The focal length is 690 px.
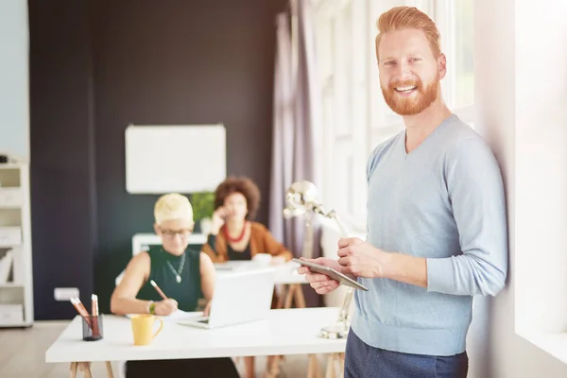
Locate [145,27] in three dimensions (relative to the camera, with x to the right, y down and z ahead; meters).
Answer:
(-1.44, -1.67, 7.16)

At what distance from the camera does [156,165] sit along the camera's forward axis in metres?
7.14

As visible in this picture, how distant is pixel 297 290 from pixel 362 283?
297cm

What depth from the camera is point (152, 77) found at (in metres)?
7.17

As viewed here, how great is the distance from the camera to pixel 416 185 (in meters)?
1.64

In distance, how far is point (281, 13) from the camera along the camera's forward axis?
685cm

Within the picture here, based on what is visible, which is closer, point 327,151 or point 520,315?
point 520,315

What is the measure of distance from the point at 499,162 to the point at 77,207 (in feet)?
18.2

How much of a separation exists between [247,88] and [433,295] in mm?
5844

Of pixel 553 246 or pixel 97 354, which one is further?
pixel 97 354

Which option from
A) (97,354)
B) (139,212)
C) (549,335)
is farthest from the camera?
(139,212)

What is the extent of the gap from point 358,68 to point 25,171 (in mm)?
3318

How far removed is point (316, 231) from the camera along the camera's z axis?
527 cm

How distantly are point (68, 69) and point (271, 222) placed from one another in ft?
7.95

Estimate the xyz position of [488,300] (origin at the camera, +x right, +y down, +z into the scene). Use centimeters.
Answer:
(54, 30, 183)

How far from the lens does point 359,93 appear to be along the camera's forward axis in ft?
15.5

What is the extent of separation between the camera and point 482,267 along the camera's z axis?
60.2 inches

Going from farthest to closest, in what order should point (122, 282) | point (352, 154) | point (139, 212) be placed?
point (139, 212)
point (352, 154)
point (122, 282)

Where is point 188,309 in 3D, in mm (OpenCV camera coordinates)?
(-472, 599, 3430)

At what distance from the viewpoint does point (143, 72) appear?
7.16m

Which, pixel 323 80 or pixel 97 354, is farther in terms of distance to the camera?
pixel 323 80

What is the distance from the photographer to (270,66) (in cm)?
731

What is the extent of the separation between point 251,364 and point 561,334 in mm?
2875
